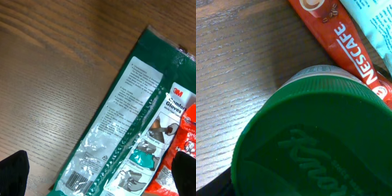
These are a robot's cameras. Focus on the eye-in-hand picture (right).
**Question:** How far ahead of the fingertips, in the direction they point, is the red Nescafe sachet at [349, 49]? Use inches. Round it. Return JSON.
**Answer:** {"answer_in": 2}

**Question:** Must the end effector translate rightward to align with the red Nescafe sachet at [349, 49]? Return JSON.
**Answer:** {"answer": true}

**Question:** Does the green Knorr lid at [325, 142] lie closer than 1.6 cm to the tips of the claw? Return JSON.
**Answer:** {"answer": false}

